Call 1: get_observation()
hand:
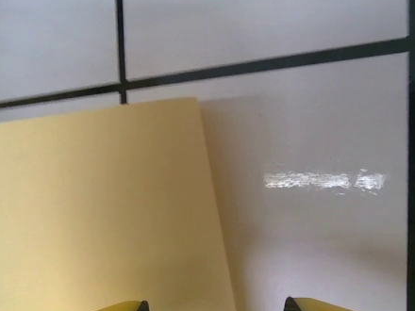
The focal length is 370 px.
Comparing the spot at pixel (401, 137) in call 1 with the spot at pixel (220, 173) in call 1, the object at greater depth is the spot at pixel (220, 173) in call 1.
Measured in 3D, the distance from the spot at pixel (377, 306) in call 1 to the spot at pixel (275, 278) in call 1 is three centimetres.
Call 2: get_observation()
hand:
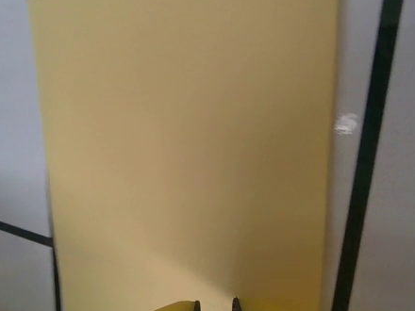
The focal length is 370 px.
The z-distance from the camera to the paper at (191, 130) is ten centimetres.
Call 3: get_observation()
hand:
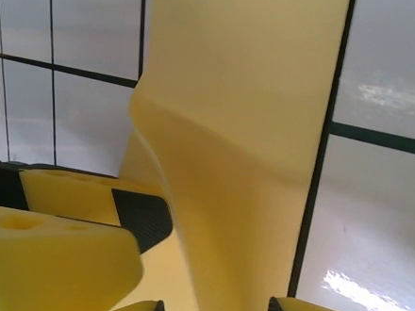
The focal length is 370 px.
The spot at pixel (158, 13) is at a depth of seventeen centimetres.
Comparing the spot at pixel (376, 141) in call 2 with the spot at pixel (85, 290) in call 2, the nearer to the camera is the spot at pixel (376, 141) in call 2.
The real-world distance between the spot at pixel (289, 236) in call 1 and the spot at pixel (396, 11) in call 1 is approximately seven centimetres.
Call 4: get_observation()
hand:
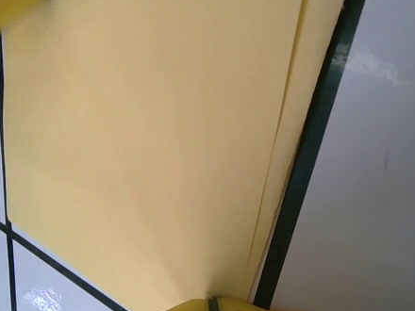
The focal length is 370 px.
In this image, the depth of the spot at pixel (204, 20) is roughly seven centimetres.
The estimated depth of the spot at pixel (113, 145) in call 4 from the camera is ten centimetres.
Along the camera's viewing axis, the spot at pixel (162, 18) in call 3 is seventeen centimetres out.
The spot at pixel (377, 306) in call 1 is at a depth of ten centimetres.
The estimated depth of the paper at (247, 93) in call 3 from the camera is fourteen centimetres.
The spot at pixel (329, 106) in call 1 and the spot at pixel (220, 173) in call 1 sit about four centimetres from each other.
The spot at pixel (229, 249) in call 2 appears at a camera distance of ten centimetres.
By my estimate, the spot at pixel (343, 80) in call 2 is eight centimetres from the camera.
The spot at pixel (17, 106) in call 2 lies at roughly thirteen centimetres from the camera.
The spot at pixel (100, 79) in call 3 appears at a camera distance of twenty-one centimetres.
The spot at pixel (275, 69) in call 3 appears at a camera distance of thirteen centimetres.
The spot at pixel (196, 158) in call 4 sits eight centimetres from the camera.
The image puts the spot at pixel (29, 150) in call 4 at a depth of twelve centimetres.
